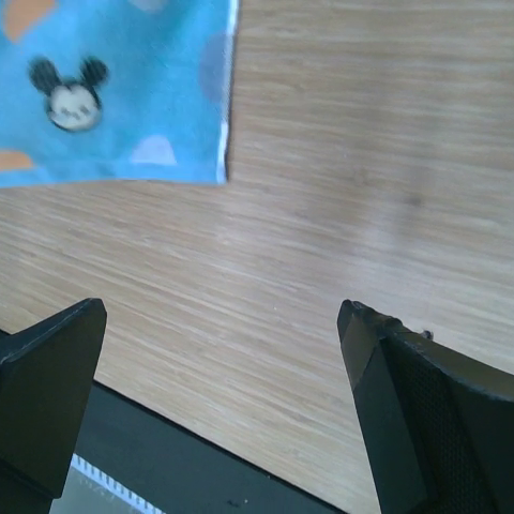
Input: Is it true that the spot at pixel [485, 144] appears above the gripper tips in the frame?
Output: Yes.
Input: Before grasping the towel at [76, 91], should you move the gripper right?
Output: no
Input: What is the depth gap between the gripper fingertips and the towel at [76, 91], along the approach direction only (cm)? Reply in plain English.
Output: 26.2 cm from the fingertips.
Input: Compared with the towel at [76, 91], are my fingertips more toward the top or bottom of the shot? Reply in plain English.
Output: The fingertips are closer to the bottom edge than the towel at [76, 91].
